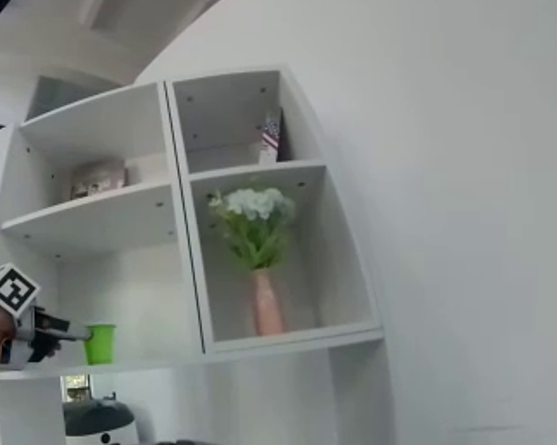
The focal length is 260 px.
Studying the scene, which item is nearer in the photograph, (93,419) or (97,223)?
(97,223)

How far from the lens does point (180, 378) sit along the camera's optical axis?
979 mm

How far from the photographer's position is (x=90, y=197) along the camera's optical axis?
1.361ft

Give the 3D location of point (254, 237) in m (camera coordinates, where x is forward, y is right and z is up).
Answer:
(0.484, -0.042, -0.026)

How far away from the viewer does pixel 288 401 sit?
68.4 centimetres

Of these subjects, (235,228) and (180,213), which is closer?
(180,213)

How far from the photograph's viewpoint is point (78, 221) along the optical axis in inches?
17.36

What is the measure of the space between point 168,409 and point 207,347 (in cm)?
102.6

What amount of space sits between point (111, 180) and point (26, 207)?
0.24 m

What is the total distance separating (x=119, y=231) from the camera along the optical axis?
529 mm

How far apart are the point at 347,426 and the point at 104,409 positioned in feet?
3.79

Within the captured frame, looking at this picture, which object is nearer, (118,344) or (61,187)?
(118,344)

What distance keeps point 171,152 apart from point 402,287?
476 millimetres

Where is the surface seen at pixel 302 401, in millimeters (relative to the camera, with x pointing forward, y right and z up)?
(661, 104, -496)

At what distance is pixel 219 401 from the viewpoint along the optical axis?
82.2cm

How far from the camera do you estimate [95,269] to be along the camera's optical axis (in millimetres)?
566

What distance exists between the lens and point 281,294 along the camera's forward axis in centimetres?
62.9
